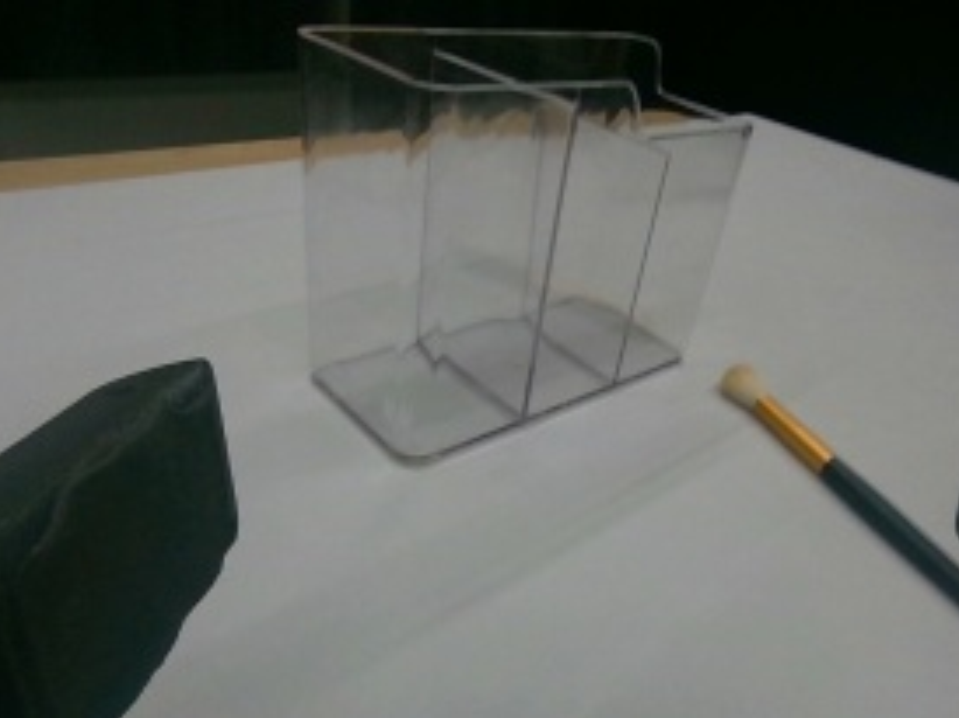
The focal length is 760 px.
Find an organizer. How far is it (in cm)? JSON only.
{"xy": [519, 180], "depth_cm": 18.3}
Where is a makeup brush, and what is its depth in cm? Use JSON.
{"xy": [740, 383], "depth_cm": 26.6}
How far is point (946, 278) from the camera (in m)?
0.408
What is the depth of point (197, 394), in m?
0.077
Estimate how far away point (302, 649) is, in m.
0.159
